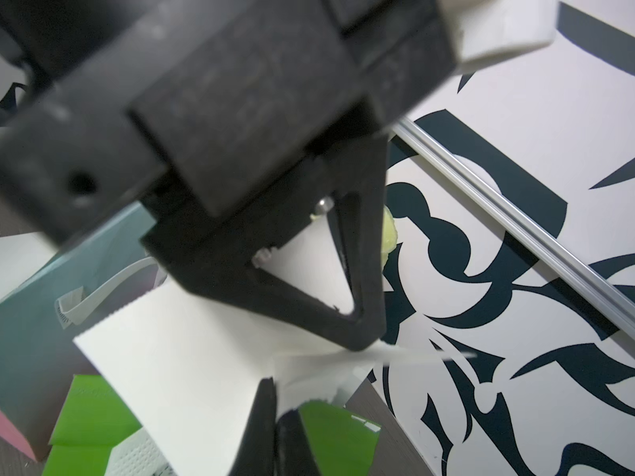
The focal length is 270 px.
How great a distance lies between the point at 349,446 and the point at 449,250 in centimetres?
41.0

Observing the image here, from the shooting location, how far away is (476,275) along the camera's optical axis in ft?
1.696

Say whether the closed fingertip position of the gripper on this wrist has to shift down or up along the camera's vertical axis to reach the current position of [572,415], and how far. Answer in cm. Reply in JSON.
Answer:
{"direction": "down", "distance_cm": 20.3}

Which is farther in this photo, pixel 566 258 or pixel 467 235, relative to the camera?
pixel 467 235

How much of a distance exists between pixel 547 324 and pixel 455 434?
0.265 m

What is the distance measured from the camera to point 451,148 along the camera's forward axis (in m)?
0.508

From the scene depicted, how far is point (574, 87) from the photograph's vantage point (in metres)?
0.421

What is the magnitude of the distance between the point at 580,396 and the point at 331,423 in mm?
461

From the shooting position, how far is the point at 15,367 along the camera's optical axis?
159 millimetres

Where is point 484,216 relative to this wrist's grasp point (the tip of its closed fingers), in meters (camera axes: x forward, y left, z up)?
(0.406, -0.293, 0.086)

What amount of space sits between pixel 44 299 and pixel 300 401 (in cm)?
20.1

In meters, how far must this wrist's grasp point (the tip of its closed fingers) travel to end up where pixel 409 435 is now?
0.655

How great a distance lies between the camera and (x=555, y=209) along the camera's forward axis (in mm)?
448

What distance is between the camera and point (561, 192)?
0.442 meters

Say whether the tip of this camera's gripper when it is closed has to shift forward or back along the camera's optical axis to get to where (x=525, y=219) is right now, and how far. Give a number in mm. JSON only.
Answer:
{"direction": "forward", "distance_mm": 358}

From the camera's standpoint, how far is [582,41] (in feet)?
1.351

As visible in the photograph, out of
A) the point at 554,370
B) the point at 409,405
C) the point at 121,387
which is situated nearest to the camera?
the point at 121,387

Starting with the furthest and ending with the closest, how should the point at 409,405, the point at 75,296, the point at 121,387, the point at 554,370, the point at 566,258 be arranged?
1. the point at 409,405
2. the point at 554,370
3. the point at 566,258
4. the point at 75,296
5. the point at 121,387

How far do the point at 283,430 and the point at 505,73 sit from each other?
1.848ft

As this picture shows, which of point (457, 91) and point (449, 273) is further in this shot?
point (449, 273)

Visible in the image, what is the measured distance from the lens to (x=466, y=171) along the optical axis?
1.582 ft

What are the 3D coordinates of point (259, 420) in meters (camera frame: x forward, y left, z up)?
(0.071, 0.016, -0.047)

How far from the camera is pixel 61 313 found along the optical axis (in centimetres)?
17.6

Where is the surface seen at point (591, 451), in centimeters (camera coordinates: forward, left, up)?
(45.7, -40.6, -29.9)

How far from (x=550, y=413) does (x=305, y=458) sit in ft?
1.966

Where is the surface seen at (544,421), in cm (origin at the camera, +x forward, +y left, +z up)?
(48.4, -36.3, -27.8)

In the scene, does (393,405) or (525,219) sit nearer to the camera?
(525,219)
